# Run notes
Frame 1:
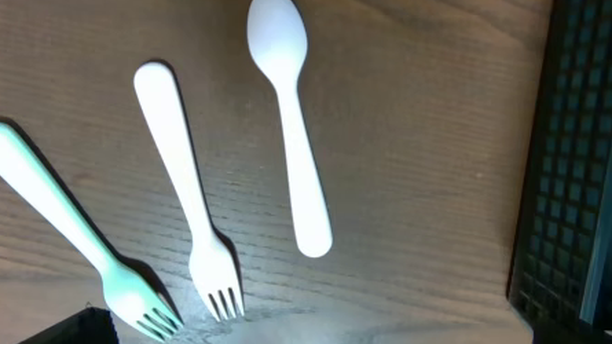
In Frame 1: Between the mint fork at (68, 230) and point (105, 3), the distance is 13 cm.
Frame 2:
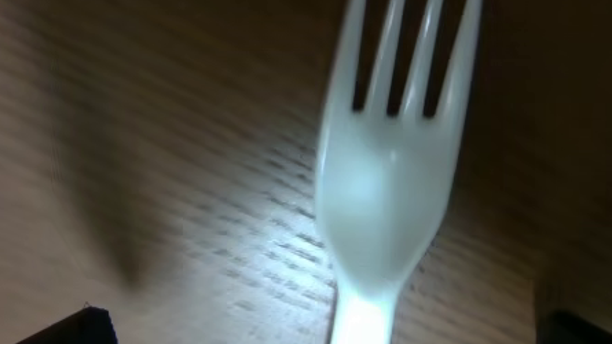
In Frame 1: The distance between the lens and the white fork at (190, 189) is 27 cm.
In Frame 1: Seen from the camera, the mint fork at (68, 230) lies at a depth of 26 cm.
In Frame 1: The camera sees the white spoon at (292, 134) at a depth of 27 cm.
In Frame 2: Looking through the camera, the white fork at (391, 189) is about 9 cm away.
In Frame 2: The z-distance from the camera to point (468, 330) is 11 cm.
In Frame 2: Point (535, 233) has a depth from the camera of 9 cm.
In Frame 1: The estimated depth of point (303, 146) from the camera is 27 cm.
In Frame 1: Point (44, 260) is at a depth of 27 cm.
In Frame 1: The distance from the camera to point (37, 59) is 25 cm.
